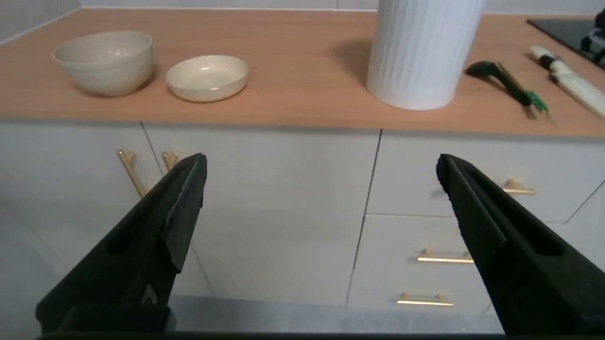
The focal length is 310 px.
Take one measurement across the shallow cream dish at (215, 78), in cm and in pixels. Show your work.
Real size ≈ 12.3 cm
Edges: (165, 78), (248, 78)
Apparent size = 248 - 165 = 83 px
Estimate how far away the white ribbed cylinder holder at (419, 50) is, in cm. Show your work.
Real size ≈ 12.5 cm
Edges: (373, 43), (466, 58)
Apparent size = sqrt((466 - 373)^2 + (58 - 43)^2) = 94 px
Distance = focal length * real size / apparent size = 310 * 12.5 / 94 = 41.2 cm
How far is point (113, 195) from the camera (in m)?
0.580
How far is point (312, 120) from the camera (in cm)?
42.2
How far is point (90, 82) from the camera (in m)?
0.426
